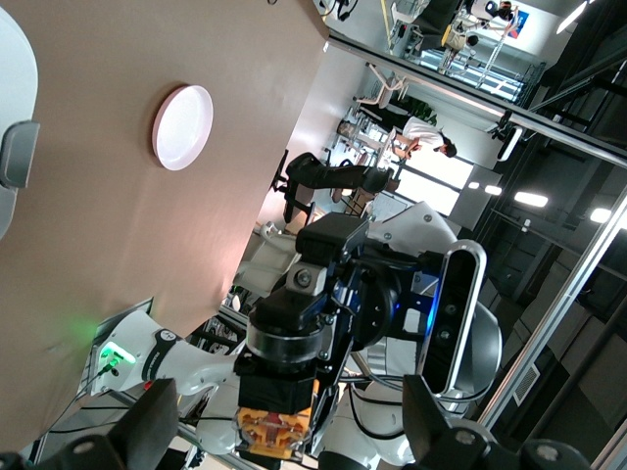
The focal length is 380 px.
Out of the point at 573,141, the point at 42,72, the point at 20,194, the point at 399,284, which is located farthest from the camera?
the point at 573,141

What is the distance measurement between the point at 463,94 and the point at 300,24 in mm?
589

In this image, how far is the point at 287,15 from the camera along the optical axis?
1012 mm

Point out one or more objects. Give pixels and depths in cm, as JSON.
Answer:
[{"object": "switch", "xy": [276, 424], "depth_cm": 17.7}]

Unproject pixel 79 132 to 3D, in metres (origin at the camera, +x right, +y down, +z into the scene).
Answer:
(-0.360, -0.162, 0.573)

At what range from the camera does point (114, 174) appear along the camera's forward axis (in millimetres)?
682

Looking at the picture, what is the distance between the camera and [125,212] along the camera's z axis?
2.495 ft

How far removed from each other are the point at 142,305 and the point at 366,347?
2.882 ft

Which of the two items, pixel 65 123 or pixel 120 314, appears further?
pixel 120 314

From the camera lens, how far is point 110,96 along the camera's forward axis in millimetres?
596

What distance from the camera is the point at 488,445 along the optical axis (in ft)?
0.333

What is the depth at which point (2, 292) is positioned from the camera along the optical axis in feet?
1.884

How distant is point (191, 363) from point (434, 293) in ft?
2.468

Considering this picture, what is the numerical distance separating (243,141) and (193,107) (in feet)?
1.058

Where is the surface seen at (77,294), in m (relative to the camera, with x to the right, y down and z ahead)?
(-0.466, 0.108, 0.736)

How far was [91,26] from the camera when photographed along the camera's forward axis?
51.4cm

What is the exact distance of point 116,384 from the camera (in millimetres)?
881

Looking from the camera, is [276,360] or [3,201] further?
[3,201]
